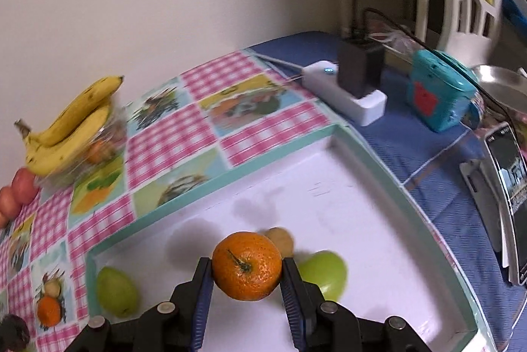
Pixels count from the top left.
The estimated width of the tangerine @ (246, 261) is 3.5cm.
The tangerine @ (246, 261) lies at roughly 10.8cm from the camera.
